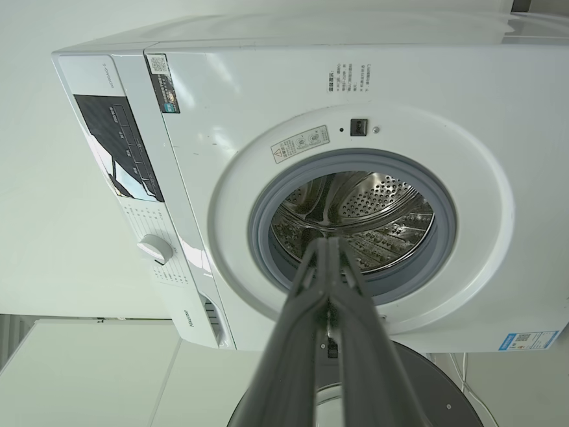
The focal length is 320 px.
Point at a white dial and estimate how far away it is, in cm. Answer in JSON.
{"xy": [152, 244], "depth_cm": 51.9}
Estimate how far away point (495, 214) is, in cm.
49.2
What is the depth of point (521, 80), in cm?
36.0
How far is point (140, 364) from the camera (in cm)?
124.4
